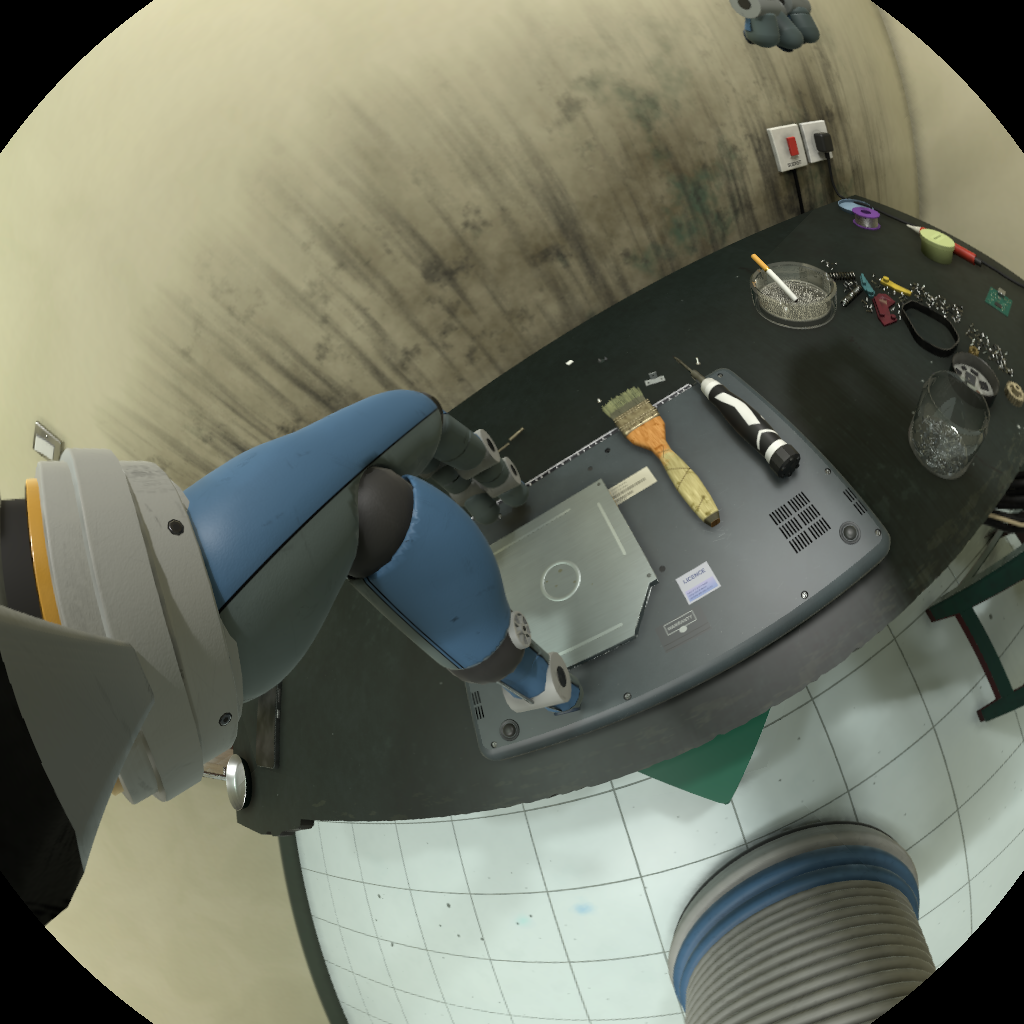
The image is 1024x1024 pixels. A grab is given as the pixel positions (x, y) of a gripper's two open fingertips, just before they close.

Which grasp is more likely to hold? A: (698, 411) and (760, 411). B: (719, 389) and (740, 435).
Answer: A

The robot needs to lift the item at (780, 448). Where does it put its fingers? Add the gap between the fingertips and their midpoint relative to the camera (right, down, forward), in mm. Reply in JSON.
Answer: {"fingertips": [[726, 452], [776, 418]], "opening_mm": 55, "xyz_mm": [187, -60, 247]}

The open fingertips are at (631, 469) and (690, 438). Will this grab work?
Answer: Yes

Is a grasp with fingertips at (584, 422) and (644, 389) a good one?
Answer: No

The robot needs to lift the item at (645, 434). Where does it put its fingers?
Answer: [[639, 465], [684, 440]]

